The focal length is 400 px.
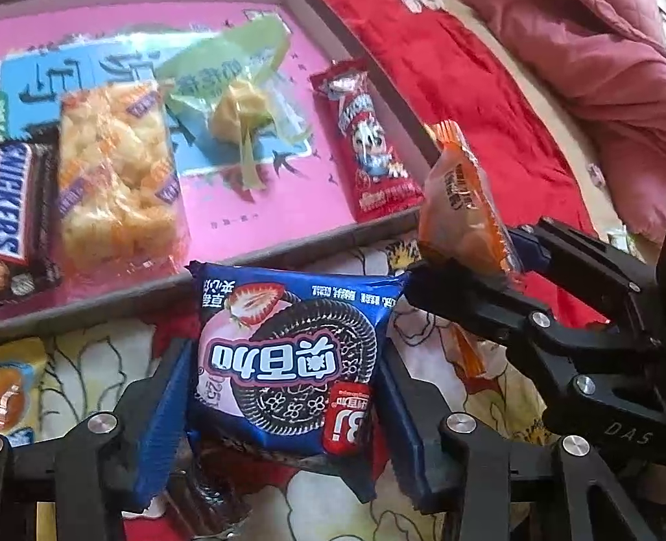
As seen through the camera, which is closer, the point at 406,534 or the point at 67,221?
the point at 67,221

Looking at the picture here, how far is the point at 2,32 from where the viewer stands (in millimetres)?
151

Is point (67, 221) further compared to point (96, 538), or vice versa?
point (67, 221)

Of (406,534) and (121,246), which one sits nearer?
(121,246)

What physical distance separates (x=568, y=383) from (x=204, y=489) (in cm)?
12.2

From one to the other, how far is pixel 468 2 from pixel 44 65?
0.654 metres

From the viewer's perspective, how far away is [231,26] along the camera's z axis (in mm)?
241

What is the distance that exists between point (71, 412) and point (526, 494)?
0.479 ft

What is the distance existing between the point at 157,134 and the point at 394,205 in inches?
4.79

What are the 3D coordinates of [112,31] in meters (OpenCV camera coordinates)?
(-0.136, -0.151, 0.191)

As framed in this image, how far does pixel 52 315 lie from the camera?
0.102 meters

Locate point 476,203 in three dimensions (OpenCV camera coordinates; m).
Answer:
(0.044, -0.019, 0.115)

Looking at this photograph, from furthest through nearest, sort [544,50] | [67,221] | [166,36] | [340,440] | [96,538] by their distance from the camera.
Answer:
[544,50] → [166,36] → [67,221] → [340,440] → [96,538]

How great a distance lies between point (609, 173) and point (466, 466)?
0.611m

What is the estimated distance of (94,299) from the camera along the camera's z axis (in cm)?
11.0

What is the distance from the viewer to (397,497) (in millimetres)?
159

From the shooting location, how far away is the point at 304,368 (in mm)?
103

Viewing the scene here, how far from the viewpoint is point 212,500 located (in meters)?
0.117

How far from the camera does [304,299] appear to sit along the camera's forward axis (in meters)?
0.112

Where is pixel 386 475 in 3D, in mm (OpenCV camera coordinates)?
(26, 92, 162)

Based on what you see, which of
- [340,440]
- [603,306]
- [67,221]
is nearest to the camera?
[340,440]

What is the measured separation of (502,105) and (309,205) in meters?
0.303

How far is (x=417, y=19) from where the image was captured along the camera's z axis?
38.0cm
